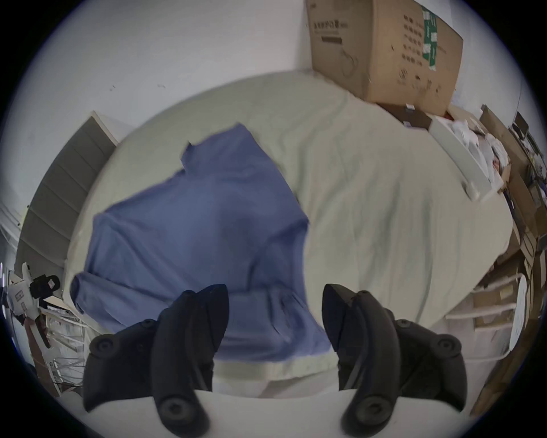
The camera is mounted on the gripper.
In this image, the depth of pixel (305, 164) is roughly 283 millimetres.
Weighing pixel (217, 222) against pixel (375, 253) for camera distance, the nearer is pixel (375, 253).
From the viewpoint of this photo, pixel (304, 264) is 206 millimetres away.
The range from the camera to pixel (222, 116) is 445 millimetres.
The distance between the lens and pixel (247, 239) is 227 millimetres.
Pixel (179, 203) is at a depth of 276 millimetres.
